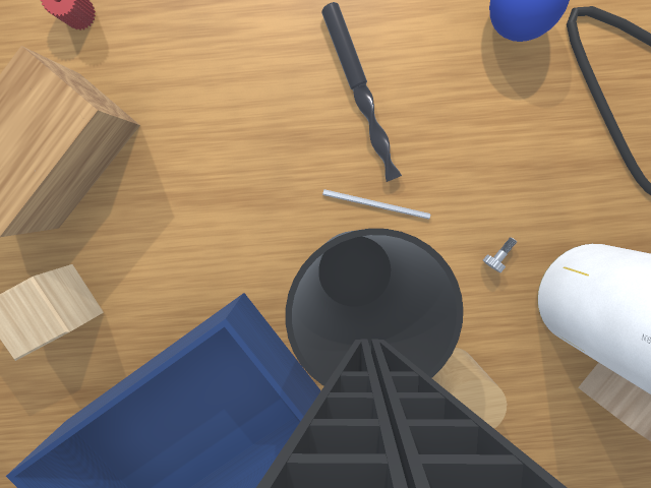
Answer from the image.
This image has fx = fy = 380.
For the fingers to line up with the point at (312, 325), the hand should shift 2.0 cm to the left.
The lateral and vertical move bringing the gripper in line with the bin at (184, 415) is 11.8 cm to the left and 12.4 cm down.
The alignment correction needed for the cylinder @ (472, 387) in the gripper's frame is 7.7 cm to the right and 7.9 cm down.
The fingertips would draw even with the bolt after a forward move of 16.4 cm.
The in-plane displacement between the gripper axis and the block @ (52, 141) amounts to 16.1 cm to the left and 6.8 cm up.
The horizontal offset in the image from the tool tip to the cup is 2.1 cm to the right.
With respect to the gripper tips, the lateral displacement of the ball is 10.0 cm to the right.
